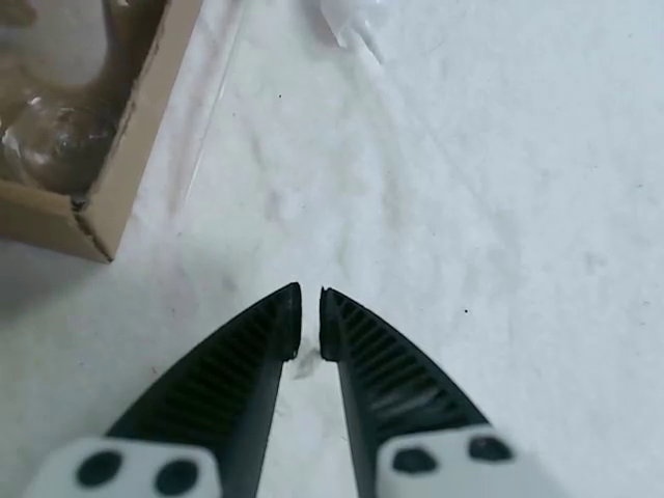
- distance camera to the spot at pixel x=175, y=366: 0.104 m
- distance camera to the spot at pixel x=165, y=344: 0.176 m
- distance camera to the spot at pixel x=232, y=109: 0.209 m
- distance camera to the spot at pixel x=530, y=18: 0.281 m
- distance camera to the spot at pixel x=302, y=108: 0.219 m
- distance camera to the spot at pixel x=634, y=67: 0.298 m
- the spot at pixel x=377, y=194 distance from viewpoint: 0.218 m
